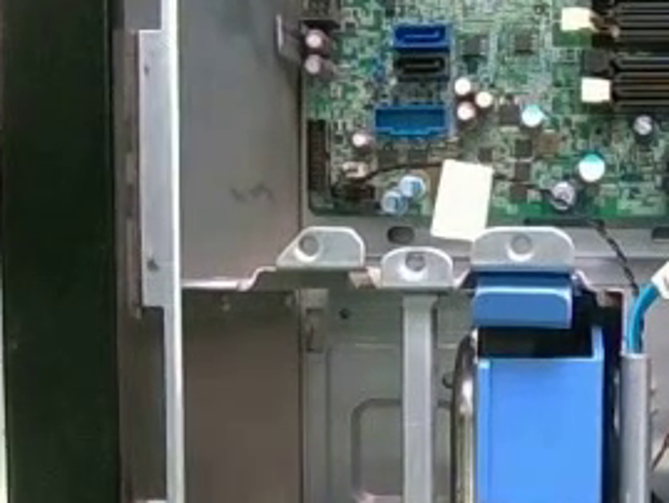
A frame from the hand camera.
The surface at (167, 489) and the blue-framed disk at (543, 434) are 6 centimetres apart.
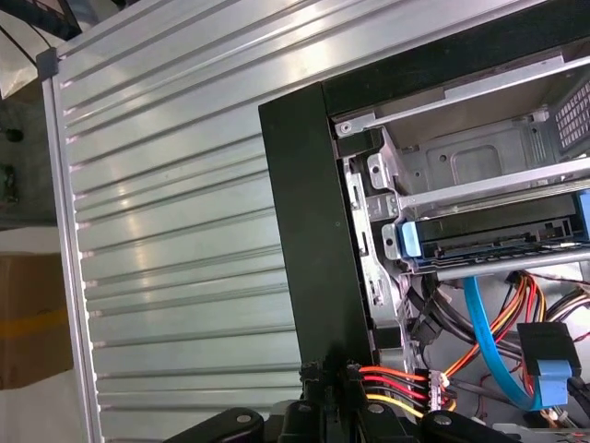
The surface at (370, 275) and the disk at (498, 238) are 6 centimetres apart.
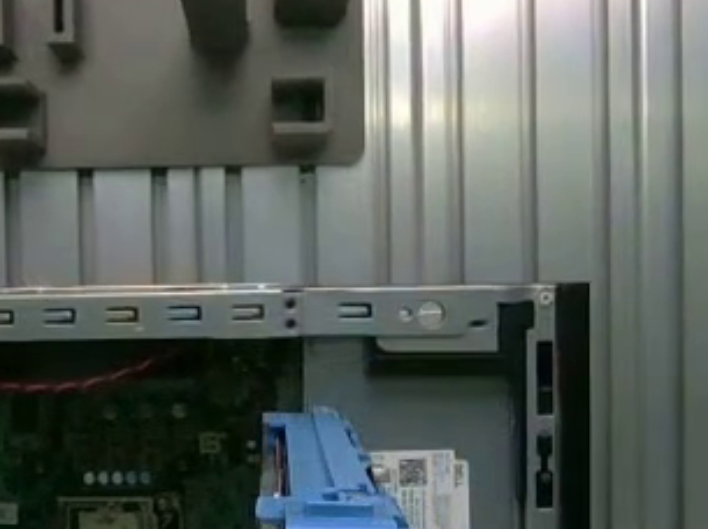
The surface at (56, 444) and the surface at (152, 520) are 6 centimetres apart.
